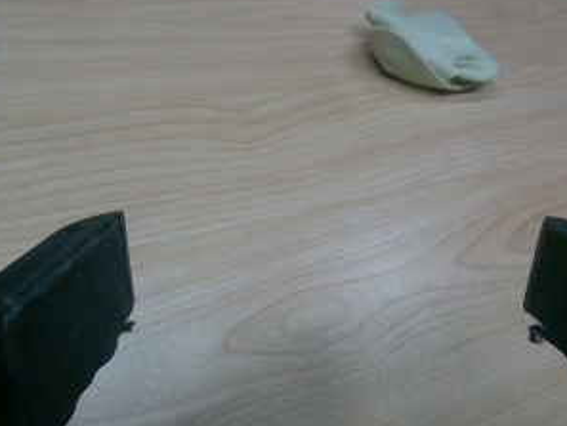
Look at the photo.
Input: What's the distance to the point at (564, 360) from the camera position in cm?
Output: 14.1
Input: the depth at the point at (184, 235) in cm?
Output: 15.8
Input: Straight-line distance, the point at (149, 237) to the point at (184, 235) in cm?
Output: 1.3
Input: How far away from the viewer does the point at (149, 237) sit in cm?
Output: 15.6
Input: depth of the point at (405, 383)
In cm, please.
Output: 12.9
